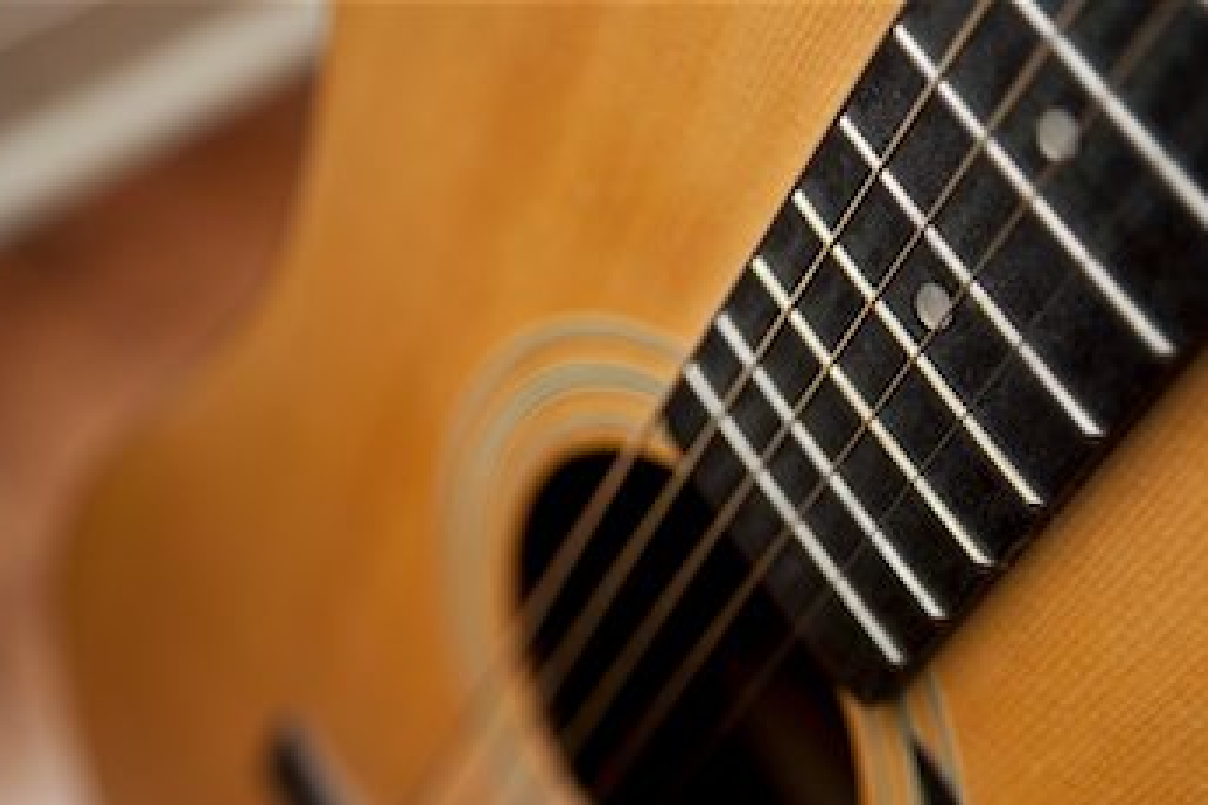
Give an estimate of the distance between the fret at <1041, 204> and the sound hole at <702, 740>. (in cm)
14.8 cm
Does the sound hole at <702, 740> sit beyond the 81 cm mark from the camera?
No
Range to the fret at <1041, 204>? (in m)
0.404 m
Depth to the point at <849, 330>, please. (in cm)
43.6 cm
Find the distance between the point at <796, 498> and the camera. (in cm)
45.7 cm
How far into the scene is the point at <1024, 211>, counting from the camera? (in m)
0.406 m
